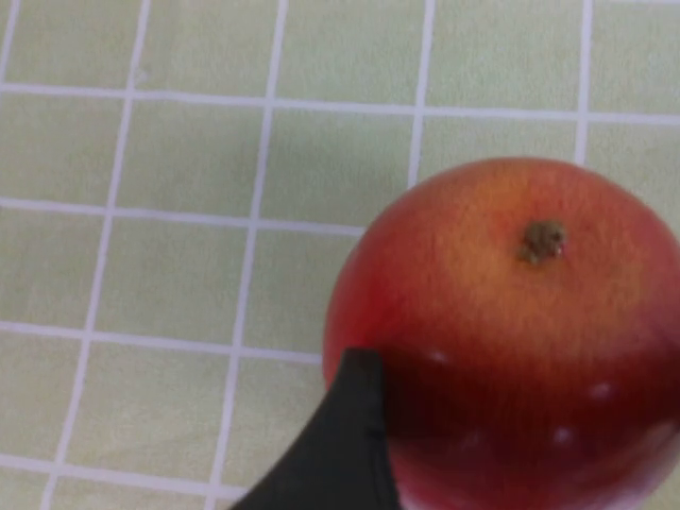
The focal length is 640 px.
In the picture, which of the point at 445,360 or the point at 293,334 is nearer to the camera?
the point at 445,360

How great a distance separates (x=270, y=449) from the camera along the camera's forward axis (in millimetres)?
197

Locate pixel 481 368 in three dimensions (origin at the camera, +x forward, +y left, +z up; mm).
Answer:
(101, -23, -16)

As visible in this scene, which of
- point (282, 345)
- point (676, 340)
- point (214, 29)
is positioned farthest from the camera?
point (214, 29)

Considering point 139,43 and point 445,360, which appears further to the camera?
point 139,43

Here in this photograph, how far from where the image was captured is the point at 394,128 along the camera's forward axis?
0.693 ft

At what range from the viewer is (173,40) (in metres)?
0.230

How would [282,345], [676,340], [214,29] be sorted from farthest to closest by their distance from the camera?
[214,29]
[282,345]
[676,340]

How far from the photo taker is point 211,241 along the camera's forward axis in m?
0.213

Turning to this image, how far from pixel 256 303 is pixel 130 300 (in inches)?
1.70

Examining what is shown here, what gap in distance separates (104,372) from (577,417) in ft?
0.520

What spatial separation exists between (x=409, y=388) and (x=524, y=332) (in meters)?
0.021

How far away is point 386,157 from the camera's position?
0.210 meters

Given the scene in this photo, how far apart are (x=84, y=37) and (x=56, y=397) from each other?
5.06 inches

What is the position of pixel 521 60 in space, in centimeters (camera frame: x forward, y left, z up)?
(20.9, -6.0, 6.6)

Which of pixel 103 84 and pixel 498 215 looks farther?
pixel 103 84

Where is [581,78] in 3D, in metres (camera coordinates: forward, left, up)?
(0.205, -0.078, 0.059)

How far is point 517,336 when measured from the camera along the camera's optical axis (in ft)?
0.333

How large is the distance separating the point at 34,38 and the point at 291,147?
0.355 feet

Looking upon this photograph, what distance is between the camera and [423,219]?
11.8 cm

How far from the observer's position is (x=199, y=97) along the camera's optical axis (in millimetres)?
224

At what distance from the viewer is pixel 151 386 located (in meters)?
0.207
